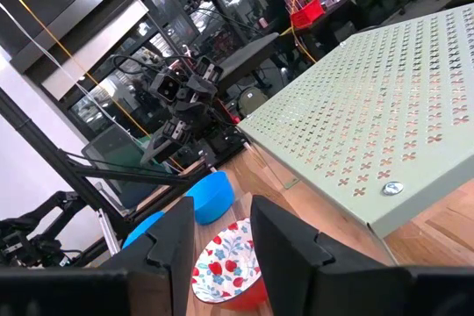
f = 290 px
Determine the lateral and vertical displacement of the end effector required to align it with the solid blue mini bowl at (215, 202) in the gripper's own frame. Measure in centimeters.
right 2.0 cm, down 20.7 cm
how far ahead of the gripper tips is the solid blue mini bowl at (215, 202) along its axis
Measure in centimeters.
approximately 37.6 cm
